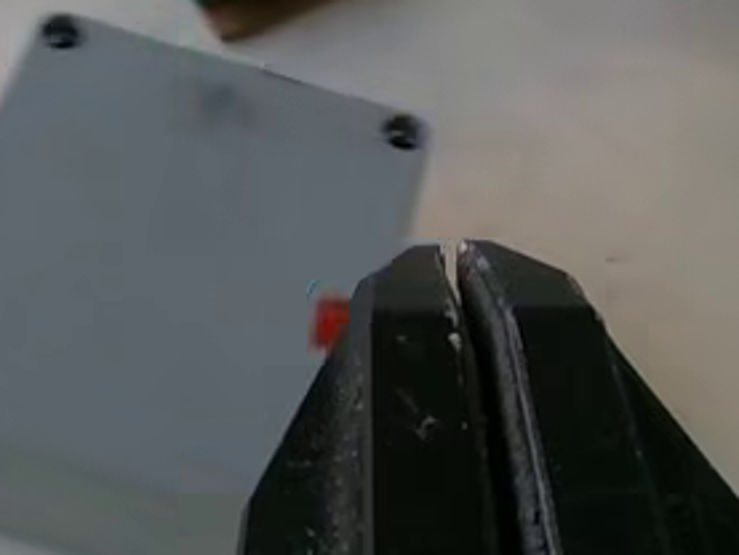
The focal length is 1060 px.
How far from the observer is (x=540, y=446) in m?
0.07

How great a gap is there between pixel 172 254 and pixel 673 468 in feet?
0.35

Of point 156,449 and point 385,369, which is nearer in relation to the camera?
point 385,369

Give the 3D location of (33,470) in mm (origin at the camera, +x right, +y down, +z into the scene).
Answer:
(-48, 27, 151)

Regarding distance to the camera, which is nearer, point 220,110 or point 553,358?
point 553,358

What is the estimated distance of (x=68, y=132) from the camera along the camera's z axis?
16.9cm

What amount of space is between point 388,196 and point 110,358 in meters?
0.05

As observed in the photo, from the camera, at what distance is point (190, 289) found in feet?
0.52

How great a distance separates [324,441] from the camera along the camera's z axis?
0.07 m

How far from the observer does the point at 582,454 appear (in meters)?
0.07

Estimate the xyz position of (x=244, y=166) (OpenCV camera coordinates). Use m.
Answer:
(-0.020, -0.018, 0.172)

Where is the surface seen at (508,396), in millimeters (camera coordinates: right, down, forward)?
(9, 8, 72)

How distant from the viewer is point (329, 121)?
0.587 feet

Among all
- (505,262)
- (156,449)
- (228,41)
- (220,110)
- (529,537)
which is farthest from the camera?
(228,41)

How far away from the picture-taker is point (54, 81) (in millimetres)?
173

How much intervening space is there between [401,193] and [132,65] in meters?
0.05

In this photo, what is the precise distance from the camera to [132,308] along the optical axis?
0.512 feet

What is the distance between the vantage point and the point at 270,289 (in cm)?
16.2

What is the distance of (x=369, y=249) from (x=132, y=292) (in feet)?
0.12

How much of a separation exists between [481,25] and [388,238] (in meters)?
0.12

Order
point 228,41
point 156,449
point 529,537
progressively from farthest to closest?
point 228,41, point 156,449, point 529,537

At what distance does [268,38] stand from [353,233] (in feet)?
0.34

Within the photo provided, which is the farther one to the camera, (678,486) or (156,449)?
(156,449)
